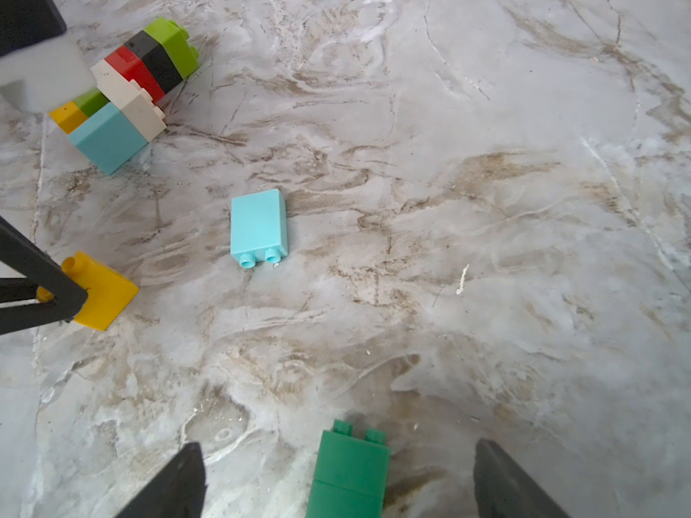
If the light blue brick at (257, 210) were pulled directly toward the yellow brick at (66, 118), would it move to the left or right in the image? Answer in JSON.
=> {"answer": "left"}
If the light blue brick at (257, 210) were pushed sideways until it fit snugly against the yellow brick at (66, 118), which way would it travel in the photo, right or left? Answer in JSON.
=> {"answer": "left"}
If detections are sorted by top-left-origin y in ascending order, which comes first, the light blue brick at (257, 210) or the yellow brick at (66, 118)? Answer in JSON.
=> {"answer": "the yellow brick"}
